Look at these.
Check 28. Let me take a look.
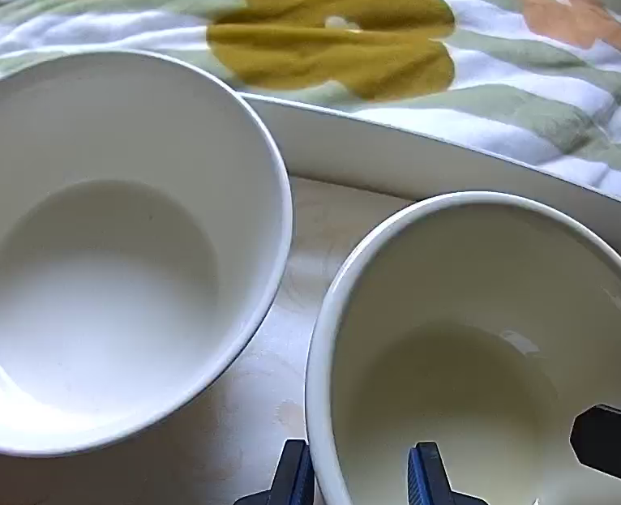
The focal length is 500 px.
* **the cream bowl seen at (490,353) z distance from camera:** 150 millimeters
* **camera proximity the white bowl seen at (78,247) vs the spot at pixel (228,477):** the spot at pixel (228,477)
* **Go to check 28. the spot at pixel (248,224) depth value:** 128 millimeters
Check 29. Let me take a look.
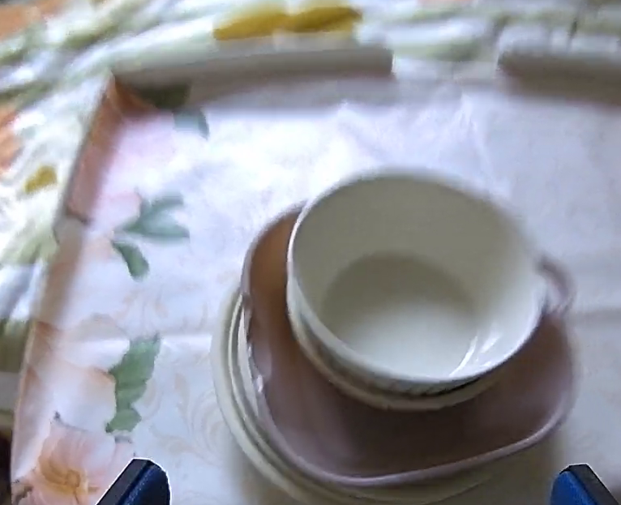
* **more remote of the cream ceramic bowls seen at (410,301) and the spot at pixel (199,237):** the spot at pixel (199,237)
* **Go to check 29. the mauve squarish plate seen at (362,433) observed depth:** 207 millimeters
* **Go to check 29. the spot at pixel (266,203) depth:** 371 millimeters
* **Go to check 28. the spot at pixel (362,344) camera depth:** 128 millimeters
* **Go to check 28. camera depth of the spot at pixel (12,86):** 119 millimeters
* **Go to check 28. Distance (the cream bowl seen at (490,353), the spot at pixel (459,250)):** 41 millimeters
